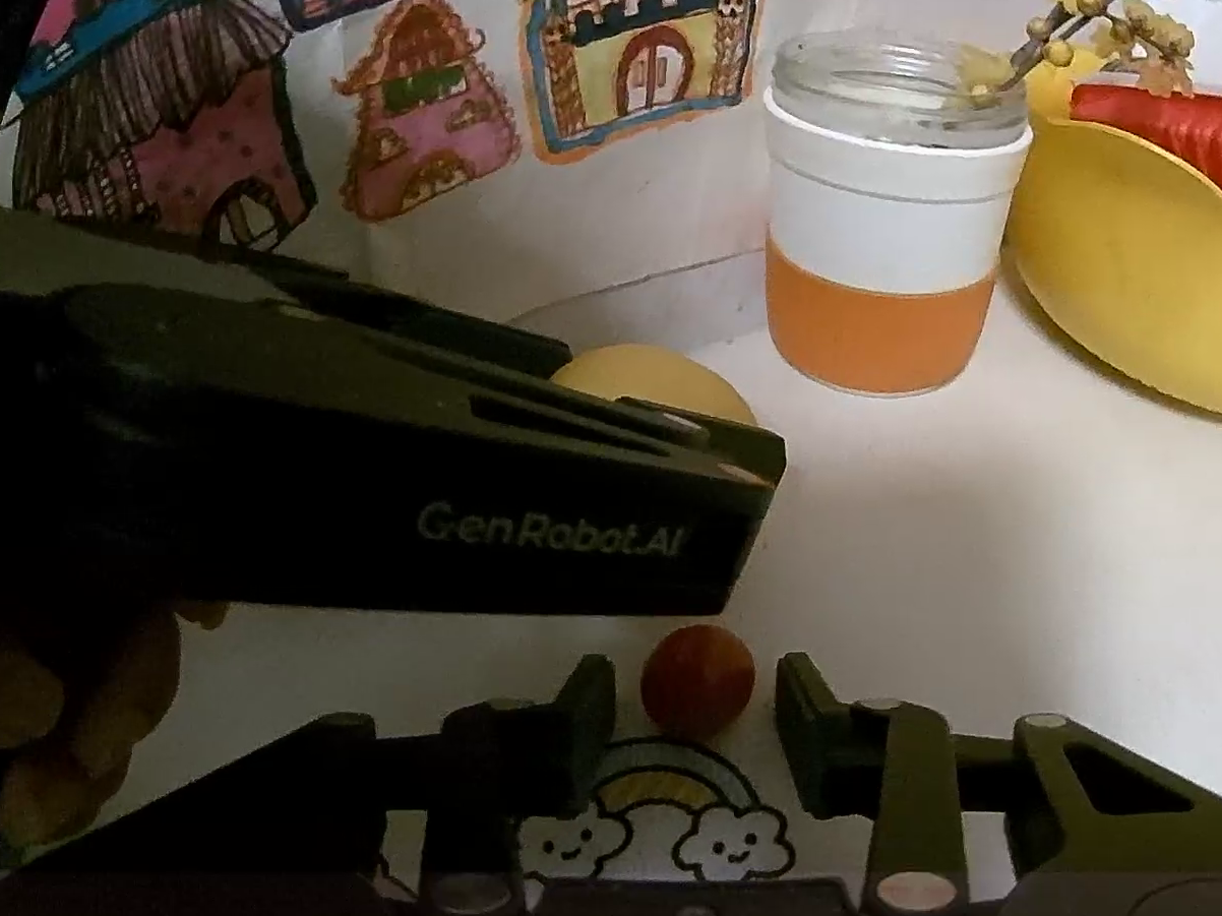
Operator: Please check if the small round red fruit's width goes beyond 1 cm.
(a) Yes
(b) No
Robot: (a)
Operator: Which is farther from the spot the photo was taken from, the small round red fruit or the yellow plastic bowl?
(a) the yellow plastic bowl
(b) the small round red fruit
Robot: (a)
